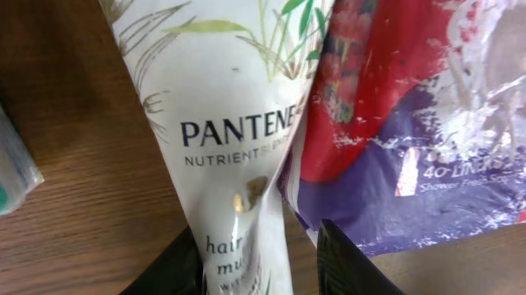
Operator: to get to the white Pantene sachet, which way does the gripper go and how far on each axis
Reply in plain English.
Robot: Move 0.9 centimetres to the left, 6.4 centimetres up and 0.1 centimetres back.
